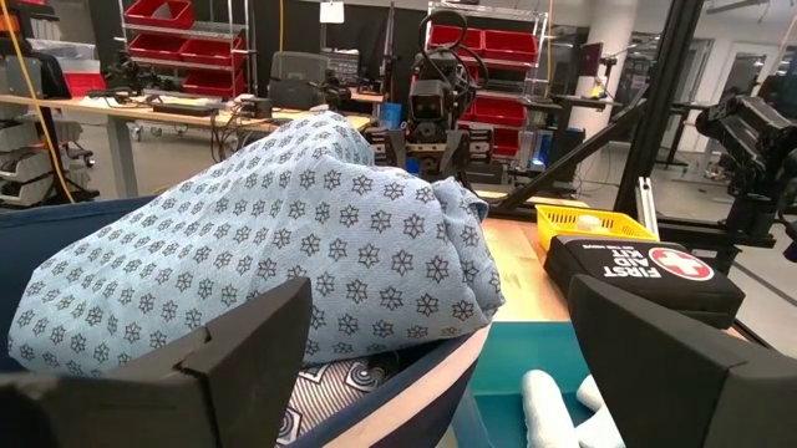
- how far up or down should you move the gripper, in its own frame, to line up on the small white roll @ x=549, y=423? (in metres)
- The TCP, moving up or down in the gripper frame to center on the small white roll @ x=549, y=423, needs to go 0.166 metres down.
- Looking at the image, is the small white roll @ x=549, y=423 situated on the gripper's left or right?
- Measured against the claw, the small white roll @ x=549, y=423 lies right.
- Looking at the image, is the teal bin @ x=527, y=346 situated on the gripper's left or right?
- Measured against the claw, the teal bin @ x=527, y=346 lies right.
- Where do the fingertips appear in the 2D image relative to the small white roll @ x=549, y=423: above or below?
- The fingertips appear above the small white roll @ x=549, y=423 in the 2D image.
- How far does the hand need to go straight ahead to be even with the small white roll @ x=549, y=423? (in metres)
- For the fingertips to be even with the small white roll @ x=549, y=423, the arm must advance 0.117 metres.
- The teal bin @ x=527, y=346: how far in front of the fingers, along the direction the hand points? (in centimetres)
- Depth-wise, along the approach, the teal bin @ x=527, y=346 lies in front of the fingers by 18.2 centimetres.
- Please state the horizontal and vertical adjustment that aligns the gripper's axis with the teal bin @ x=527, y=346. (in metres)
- In gripper coordinates, pointing the fingers straight at the teal bin @ x=527, y=346 calls for a shift of 0.093 metres right and 0.150 metres down.
